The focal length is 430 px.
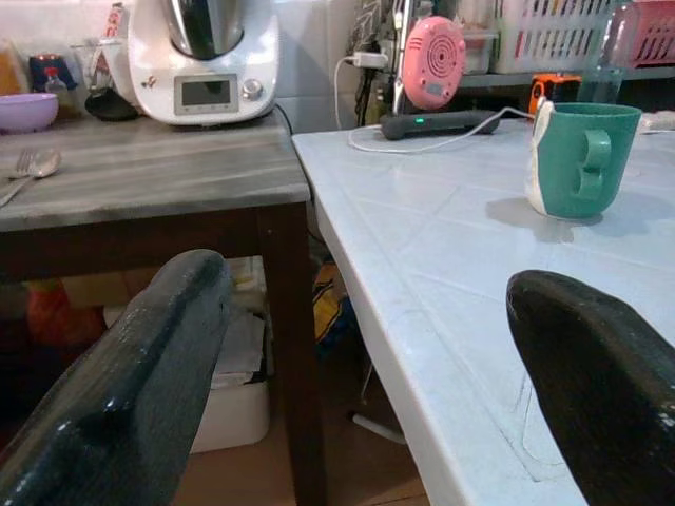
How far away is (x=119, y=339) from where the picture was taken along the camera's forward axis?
0.065m

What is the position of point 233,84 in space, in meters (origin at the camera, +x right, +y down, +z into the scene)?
(-0.209, -0.330, 0.823)

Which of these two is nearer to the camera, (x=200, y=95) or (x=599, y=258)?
(x=599, y=258)

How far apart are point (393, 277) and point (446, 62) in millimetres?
593

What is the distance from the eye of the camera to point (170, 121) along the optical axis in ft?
2.625

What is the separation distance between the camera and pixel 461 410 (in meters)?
0.201

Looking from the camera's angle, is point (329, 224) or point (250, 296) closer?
point (329, 224)

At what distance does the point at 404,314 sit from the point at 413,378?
0.057 meters

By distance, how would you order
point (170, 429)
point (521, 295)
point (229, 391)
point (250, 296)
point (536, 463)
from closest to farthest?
point (170, 429) → point (521, 295) → point (536, 463) → point (229, 391) → point (250, 296)

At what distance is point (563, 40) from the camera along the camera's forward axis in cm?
82.4

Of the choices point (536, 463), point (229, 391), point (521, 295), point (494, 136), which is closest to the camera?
point (521, 295)

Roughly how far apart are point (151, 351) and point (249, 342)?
0.946 m

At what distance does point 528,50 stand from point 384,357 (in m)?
0.801

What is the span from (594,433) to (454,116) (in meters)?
0.719

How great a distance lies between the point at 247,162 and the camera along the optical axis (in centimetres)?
60.5

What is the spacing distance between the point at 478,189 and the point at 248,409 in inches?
29.51

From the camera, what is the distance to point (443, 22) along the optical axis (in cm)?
73.6

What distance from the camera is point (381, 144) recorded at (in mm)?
697

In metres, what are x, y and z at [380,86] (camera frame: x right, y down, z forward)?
(0.078, -0.341, 0.864)

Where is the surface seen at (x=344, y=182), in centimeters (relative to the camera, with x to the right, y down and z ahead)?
(0.3, -8.9, 52.8)

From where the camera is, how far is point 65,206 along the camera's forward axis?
0.473 metres

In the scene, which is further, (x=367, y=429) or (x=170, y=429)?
(x=367, y=429)

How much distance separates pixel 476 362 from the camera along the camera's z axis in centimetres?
23.1
